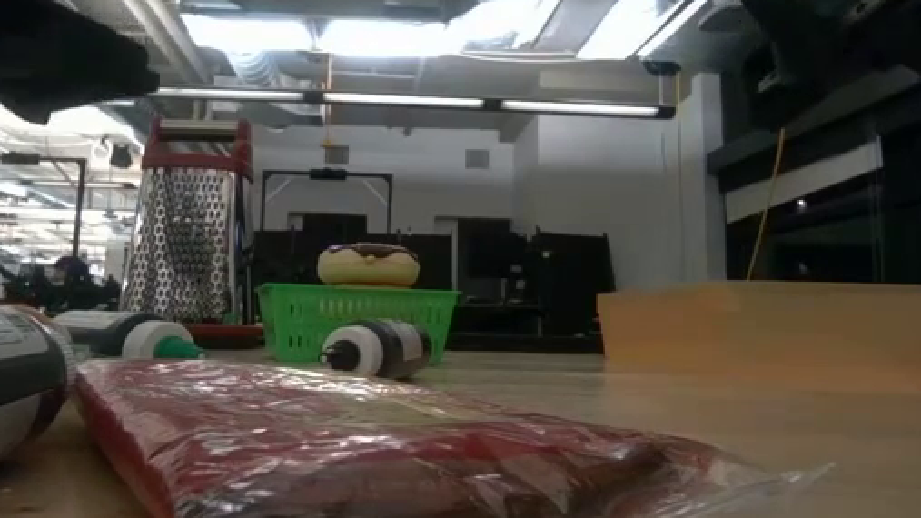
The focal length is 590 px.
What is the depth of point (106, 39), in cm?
29.1
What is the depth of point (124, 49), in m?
0.295
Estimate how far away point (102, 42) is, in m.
0.290
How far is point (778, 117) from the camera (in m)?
0.393
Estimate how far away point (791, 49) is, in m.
0.356
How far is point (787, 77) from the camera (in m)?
0.375
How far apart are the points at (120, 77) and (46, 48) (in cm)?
5.5
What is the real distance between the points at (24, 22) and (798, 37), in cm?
42.0
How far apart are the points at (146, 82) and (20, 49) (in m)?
0.070
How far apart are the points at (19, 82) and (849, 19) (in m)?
0.491
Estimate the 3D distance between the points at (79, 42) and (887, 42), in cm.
44.9
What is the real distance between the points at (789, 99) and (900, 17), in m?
0.065
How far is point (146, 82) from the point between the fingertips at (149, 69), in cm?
1.9
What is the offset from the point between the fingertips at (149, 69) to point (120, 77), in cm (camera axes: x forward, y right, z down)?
1.5, -2.2, -0.1
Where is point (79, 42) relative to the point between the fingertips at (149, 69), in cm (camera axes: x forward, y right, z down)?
-3.4, -2.1, -0.2
